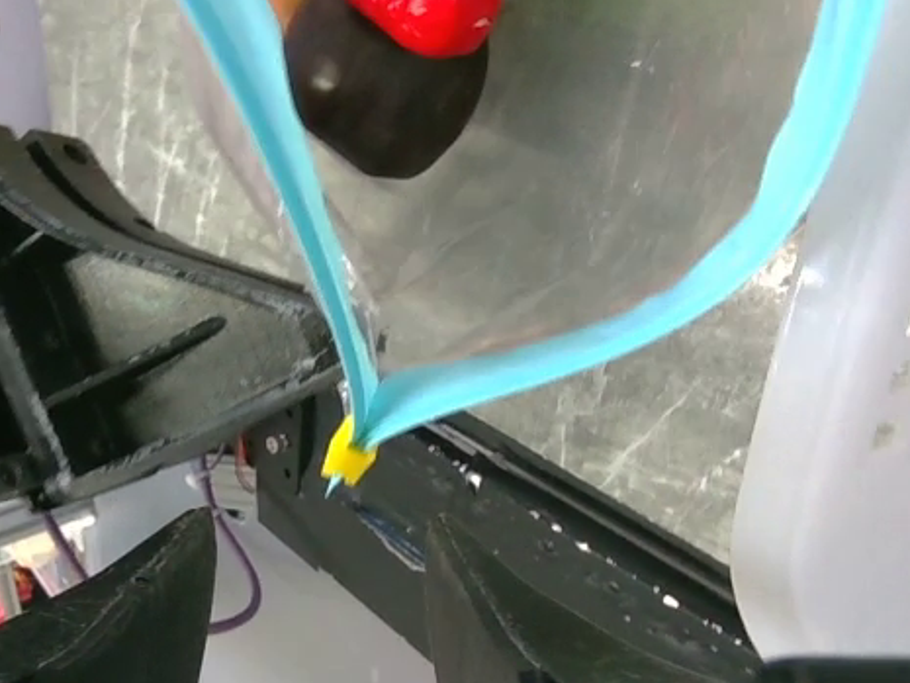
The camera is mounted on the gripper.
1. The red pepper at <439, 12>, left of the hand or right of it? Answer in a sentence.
It's right for the red pepper at <439, 12>.
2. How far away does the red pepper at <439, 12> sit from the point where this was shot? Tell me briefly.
Roughly 0.197m from the viewpoint.
